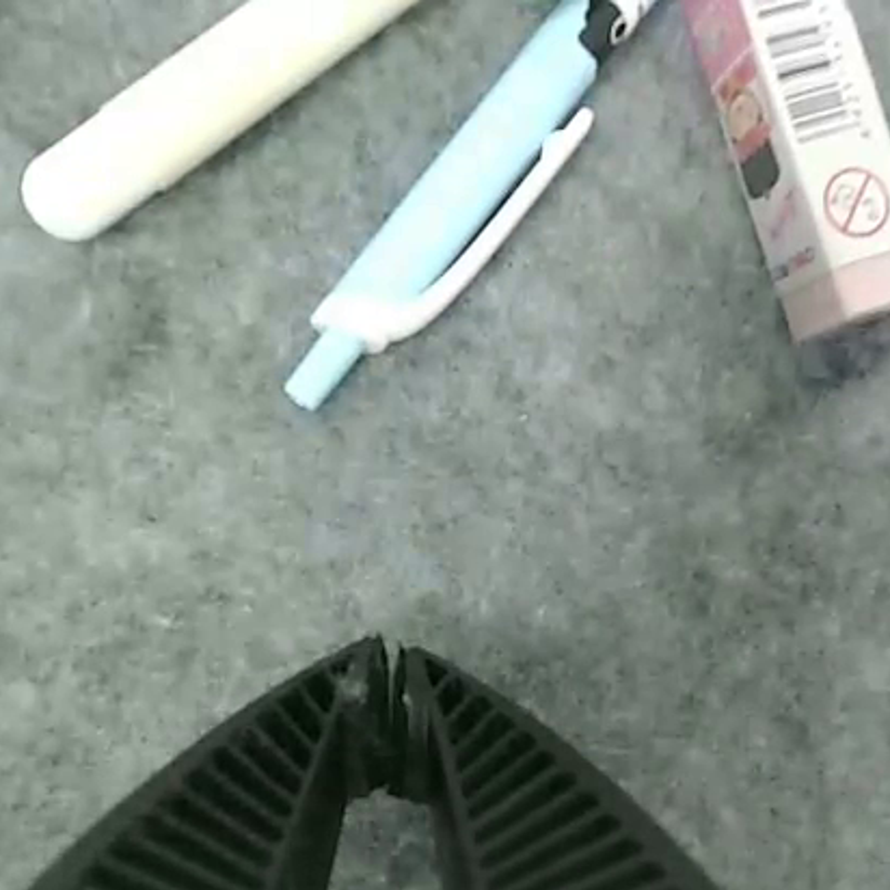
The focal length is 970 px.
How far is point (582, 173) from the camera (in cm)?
14.7
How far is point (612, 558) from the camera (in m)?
0.143
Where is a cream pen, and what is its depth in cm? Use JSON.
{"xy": [195, 98], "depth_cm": 12.9}
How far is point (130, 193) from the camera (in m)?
0.129
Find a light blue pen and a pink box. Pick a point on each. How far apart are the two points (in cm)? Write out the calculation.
Light blue pen: pixel (446, 197), depth: about 13.7 cm
Pink box: pixel (808, 152), depth: about 13.8 cm
Offset across the image: about 5.2 cm
Depth offset = 13.8 - 13.7 = 0.1 cm
Straight-line distance = sqrt(offset across the image^2 + depth offset^2) = sqrt(5.2^2 + 0.1^2) = 5.2 cm
